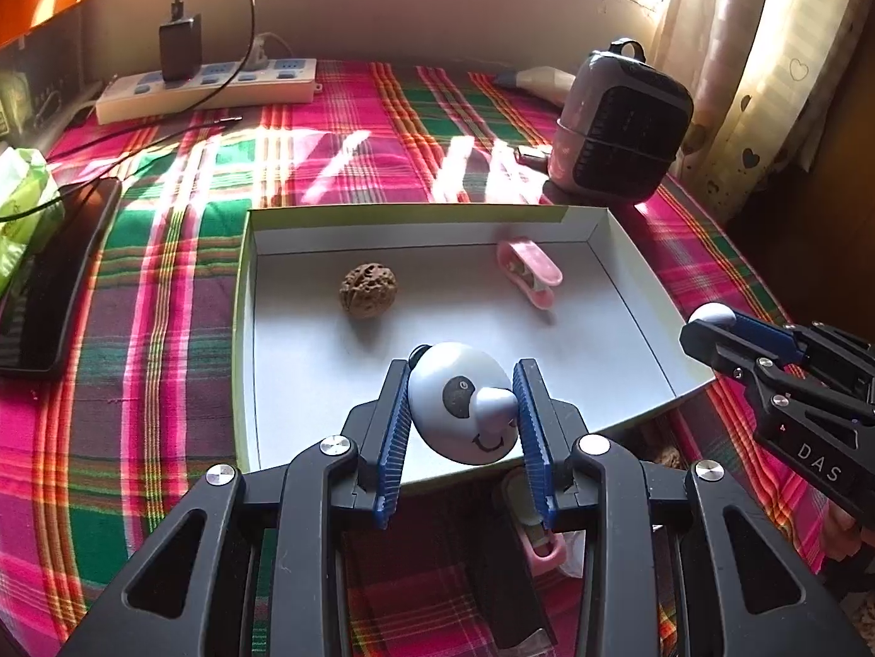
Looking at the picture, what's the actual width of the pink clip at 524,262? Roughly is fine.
1 in
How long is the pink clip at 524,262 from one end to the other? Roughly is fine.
2 in
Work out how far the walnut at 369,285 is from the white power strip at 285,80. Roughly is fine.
10 in
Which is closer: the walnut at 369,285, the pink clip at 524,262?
The walnut
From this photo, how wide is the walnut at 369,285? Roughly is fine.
1 in
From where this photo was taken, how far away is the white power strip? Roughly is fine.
13 in
